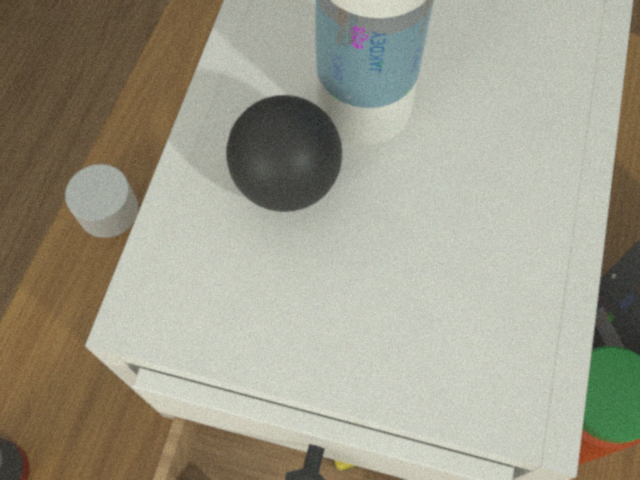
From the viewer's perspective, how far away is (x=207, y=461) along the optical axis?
0.561 m

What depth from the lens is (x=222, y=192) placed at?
43.6cm

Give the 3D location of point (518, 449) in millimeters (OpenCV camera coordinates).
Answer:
(102, 108, 377)

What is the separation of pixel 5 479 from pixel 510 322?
1.258 feet

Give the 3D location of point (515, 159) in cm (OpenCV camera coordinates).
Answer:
(11.9, -4.9, 44.5)

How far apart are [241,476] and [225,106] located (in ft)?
0.921

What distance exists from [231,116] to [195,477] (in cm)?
27.9

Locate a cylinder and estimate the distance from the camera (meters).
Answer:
(102, 200), 0.630 meters

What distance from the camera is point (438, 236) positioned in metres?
0.425

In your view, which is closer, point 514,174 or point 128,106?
point 514,174

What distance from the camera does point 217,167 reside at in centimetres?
44.3

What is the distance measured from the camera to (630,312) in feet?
1.636

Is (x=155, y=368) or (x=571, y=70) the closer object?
(x=155, y=368)

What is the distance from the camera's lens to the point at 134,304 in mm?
407

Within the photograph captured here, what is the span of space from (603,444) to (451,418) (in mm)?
155

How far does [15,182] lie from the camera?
1.503m

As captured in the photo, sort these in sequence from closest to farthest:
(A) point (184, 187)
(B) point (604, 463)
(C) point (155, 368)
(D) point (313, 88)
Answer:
(C) point (155, 368)
(A) point (184, 187)
(D) point (313, 88)
(B) point (604, 463)

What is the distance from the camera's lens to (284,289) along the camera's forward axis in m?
0.412
